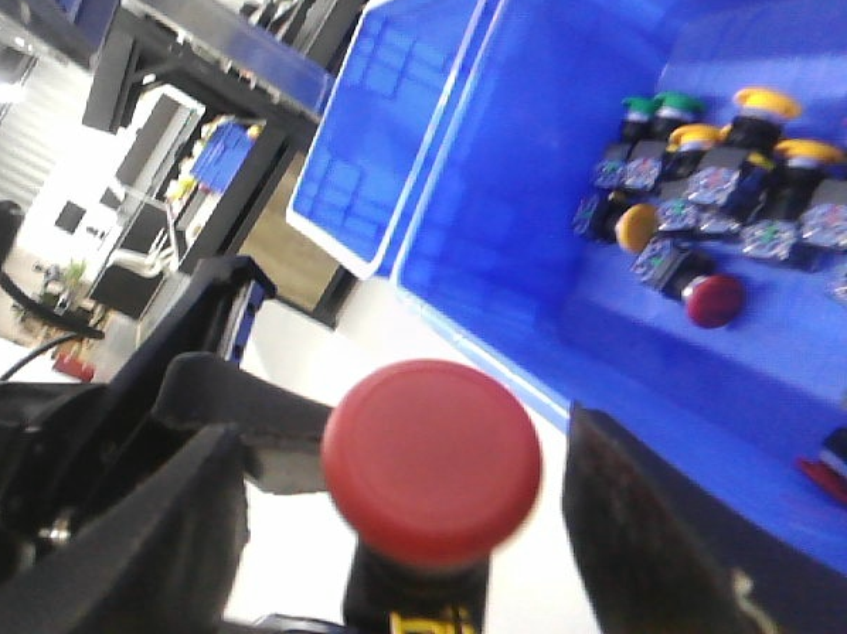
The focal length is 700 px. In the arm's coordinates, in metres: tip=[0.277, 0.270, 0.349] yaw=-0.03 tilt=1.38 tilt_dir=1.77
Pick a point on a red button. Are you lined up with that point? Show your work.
Red button: pixel (429, 449)
Going straight down, the gripper lands at: (407, 469)
Offset right in the image ≈ 0.004 m
Offset up in the image ≈ 0.003 m
Image right, in the arm's axes = (cos(yaw), sin(yaw)) = (cos(-0.03), sin(-0.03)) = (1.000, -0.030)
Image up, in the arm's axes = (-sin(yaw), cos(yaw)) = (0.030, 1.000)
Move = offset right × image right + offset up × image up = 0.004 × (1.000, -0.030) + 0.003 × (0.030, 1.000) = (0.004, 0.003) m
Goal = tip + move = (0.277, 0.270) + (0.004, 0.003) = (0.281, 0.273) m
Length of the move = √(0.004² + 0.003²) = 0.005 m
Lined up (within 0.02 m)? 0.005 < 0.02, so yes
